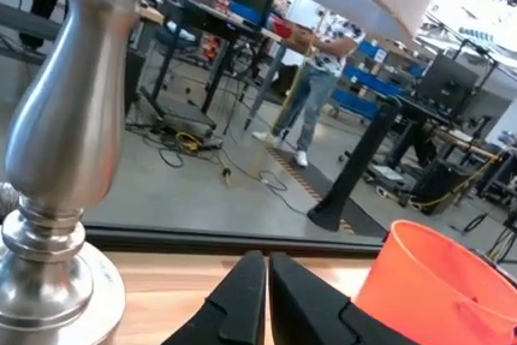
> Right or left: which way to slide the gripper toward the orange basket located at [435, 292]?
right
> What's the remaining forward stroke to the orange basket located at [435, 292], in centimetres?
19.0 centimetres
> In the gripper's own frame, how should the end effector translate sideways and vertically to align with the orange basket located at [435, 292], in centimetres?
right by 16.5 centimetres, then down by 13.3 centimetres
